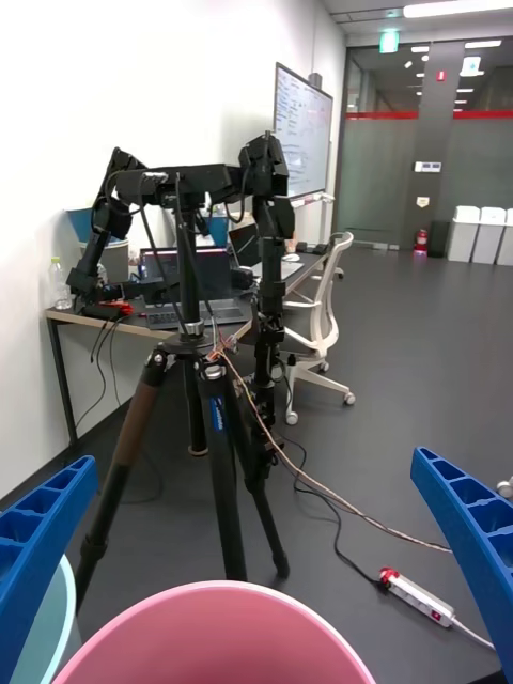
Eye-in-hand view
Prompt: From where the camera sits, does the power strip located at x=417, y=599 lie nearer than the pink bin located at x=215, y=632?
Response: nope

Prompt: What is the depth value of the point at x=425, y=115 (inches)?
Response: Estimated at 212.4 inches.

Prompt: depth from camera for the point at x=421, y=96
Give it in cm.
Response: Roughly 533.6 centimetres from the viewpoint.

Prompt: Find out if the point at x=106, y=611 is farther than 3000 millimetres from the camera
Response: nope

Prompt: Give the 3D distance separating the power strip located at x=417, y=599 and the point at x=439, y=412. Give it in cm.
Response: Best guess: 122.7 centimetres.

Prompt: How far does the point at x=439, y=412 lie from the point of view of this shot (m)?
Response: Its depth is about 2.306 metres.

